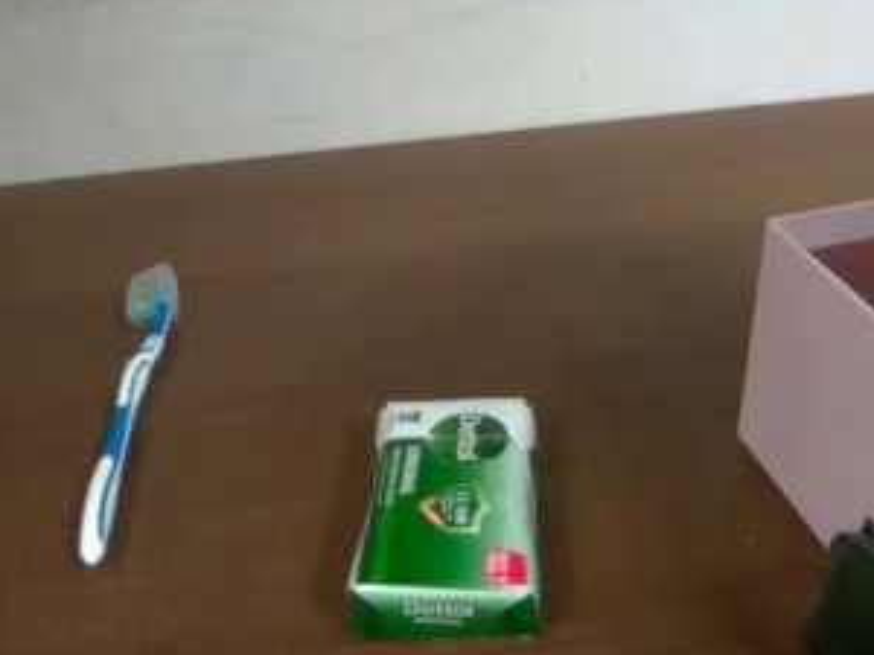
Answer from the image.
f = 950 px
If the frame stays fixed, which way must the picture move to put the toothbrush at [152, 301] in the centre, left or right?
(A) left
(B) right

(B) right

If a strip of tape covers one side edge of the picture far enough to hide the green packet at [444, 572] but not the toothbrush at [152, 301], which edge is it on: right or left?
(A) left
(B) right

(B) right

Sweeping a ruler's edge top-to-bottom across the picture, which object does it meet first, the toothbrush at [152, 301] or the green packet at [444, 572]?
(A) the toothbrush
(B) the green packet

(A) the toothbrush

If your eyes travel up the frame, which of the green packet at [444, 572] or the toothbrush at [152, 301] is the final one they meet?
(A) the toothbrush
(B) the green packet

(A) the toothbrush

